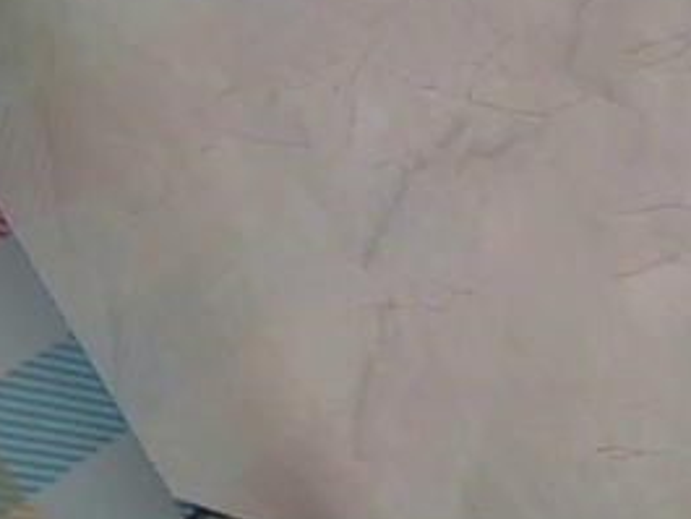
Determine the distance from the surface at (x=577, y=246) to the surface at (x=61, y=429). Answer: 599 millimetres
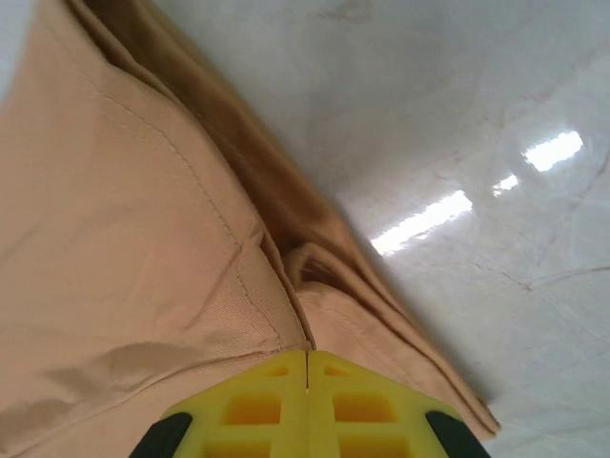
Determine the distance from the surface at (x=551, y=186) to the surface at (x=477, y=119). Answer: 30 millimetres
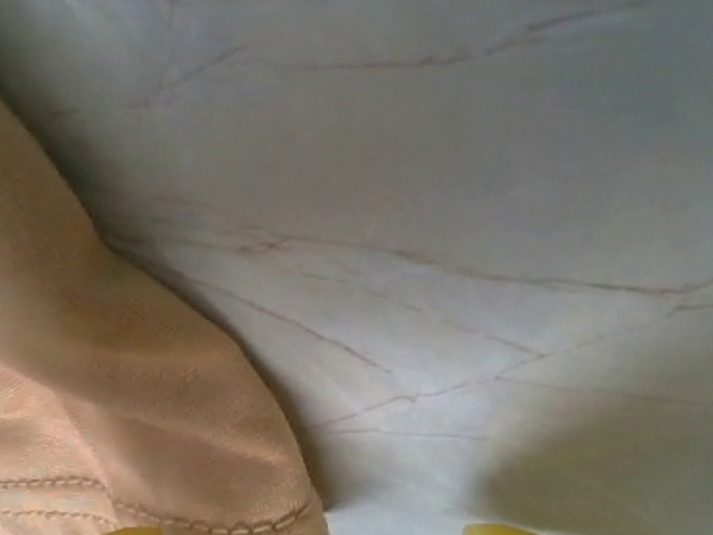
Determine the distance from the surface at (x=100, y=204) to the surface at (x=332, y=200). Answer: 24 millimetres
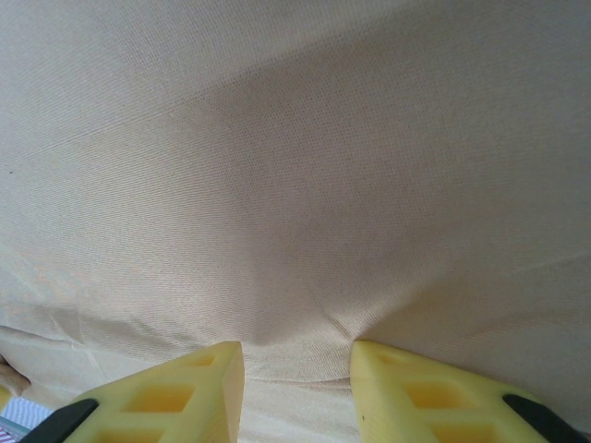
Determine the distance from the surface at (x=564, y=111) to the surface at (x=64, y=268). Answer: 162 millimetres
